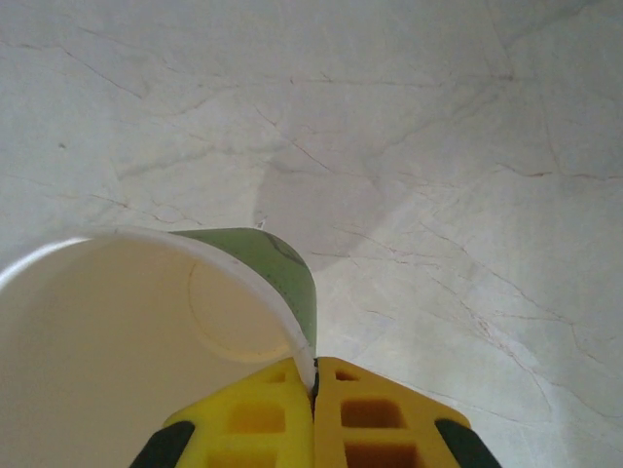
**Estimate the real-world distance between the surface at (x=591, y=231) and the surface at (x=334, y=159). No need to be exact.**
15 cm

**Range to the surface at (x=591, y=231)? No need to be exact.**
21 cm

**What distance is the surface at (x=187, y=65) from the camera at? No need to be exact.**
22 cm

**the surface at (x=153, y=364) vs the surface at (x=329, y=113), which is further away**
The surface at (x=329, y=113)

